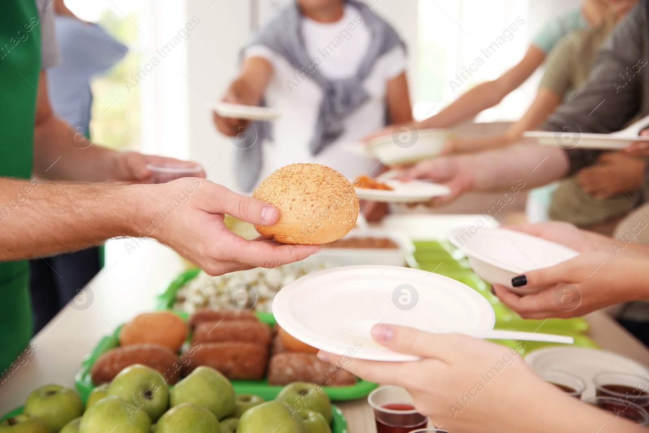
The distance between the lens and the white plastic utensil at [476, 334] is 54 cm.
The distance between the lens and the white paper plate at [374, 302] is 63 cm.
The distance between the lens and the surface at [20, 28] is 80 cm.
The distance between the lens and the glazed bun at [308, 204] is 64 cm.
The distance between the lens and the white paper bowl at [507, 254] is 83 cm.
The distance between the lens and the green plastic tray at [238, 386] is 80 cm.
